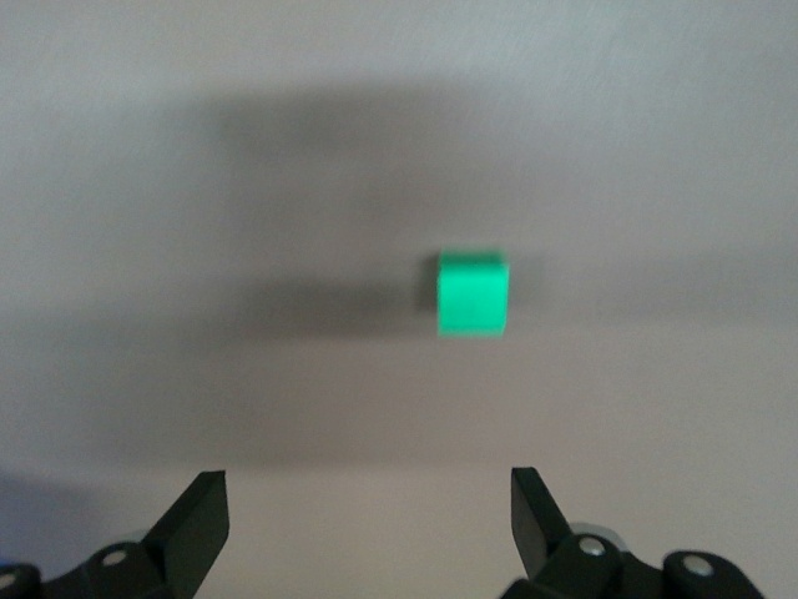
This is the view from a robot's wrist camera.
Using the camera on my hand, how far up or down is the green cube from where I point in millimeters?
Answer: up by 62
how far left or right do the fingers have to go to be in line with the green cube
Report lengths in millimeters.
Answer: right by 48
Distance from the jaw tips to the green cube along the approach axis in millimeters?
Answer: 92
